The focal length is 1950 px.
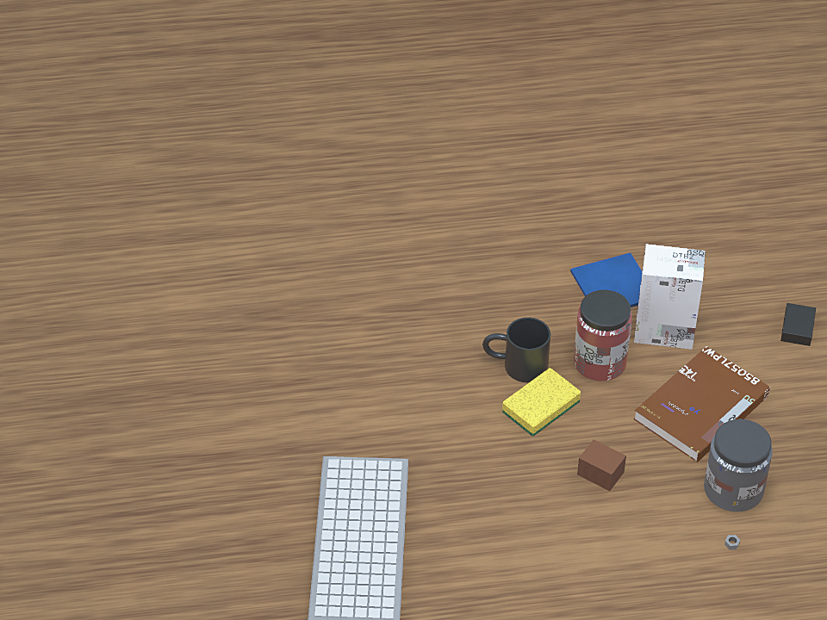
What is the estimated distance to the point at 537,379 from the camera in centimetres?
305.3

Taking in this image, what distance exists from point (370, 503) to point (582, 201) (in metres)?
0.75

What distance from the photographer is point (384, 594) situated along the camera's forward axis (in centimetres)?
278.9

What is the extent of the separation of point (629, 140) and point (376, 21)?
56.3cm

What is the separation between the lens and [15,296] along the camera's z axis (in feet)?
10.53

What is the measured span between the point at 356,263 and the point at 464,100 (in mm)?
452

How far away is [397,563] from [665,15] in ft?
4.49

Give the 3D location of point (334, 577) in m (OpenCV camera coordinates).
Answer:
(-0.113, 0.385, 2.809)

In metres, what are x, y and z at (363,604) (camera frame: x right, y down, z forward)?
(-0.070, 0.418, 2.778)

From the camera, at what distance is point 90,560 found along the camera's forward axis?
9.354 feet

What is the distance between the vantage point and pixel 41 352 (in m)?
3.13

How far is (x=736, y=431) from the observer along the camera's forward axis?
2860mm

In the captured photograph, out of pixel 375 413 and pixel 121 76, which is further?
pixel 121 76

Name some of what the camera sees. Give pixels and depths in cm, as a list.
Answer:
- sponge (541, 401): 302.2 cm
- mug (523, 348): 302.8 cm

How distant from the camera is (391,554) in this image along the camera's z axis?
2836mm

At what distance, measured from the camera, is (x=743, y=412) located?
301.3 cm

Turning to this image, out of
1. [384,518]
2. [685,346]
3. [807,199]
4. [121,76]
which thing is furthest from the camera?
[121,76]

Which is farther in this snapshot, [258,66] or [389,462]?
[258,66]
